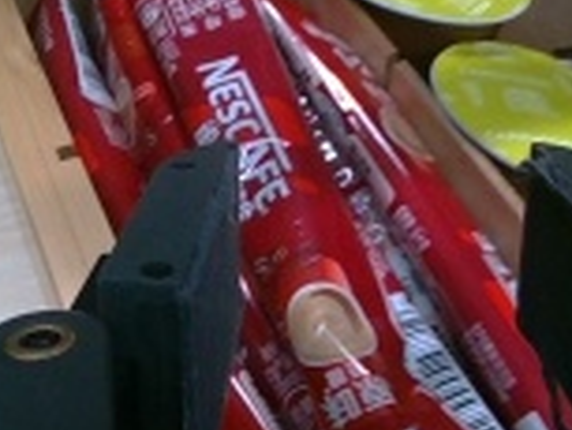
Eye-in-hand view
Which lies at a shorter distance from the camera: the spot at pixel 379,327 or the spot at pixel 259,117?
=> spot at pixel 379,327
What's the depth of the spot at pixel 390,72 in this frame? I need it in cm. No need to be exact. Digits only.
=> 17
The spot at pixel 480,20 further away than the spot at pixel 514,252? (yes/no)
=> yes
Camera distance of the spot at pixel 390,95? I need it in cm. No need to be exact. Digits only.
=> 17
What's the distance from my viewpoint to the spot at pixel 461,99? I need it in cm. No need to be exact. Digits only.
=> 16
